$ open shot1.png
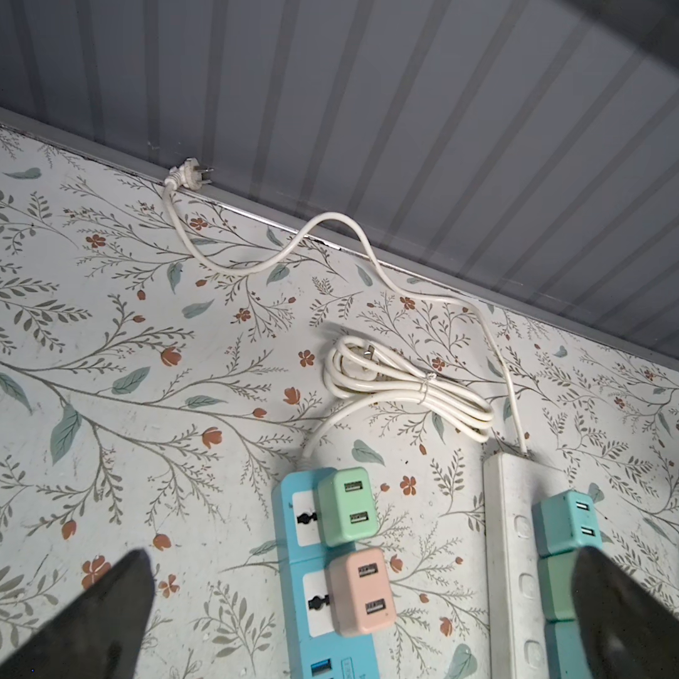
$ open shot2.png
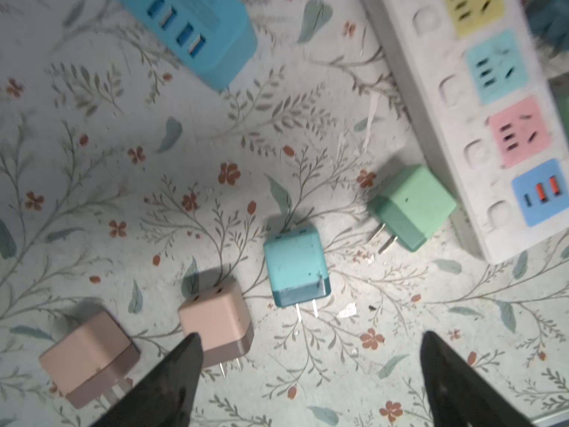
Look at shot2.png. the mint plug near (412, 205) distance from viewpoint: 170 millimeters
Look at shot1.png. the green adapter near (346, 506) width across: 41 millimeters
